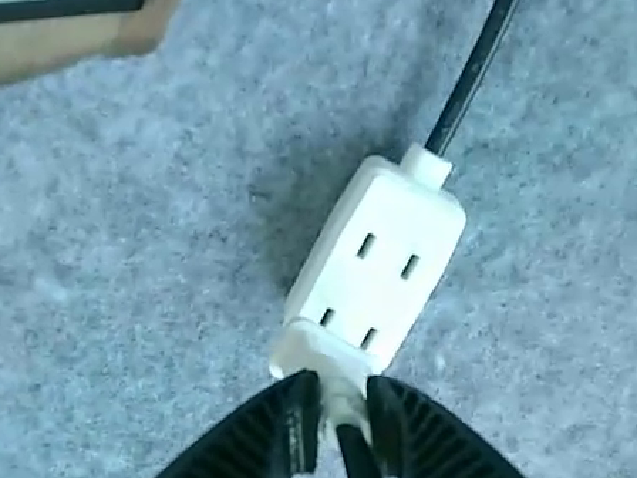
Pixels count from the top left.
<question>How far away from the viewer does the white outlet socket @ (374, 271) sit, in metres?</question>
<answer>Roughly 0.147 m.</answer>
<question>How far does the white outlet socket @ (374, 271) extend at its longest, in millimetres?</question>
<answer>Roughly 48 mm.</answer>
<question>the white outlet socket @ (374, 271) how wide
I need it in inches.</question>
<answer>The white outlet socket @ (374, 271): about 1.2 in.</answer>
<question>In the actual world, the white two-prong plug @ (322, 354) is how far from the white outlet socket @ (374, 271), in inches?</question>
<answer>About 0.9 in apart.</answer>
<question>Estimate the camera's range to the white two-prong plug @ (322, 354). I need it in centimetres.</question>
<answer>14.5 cm or so.</answer>
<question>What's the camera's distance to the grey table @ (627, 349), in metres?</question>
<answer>Approximately 0.190 m.</answer>
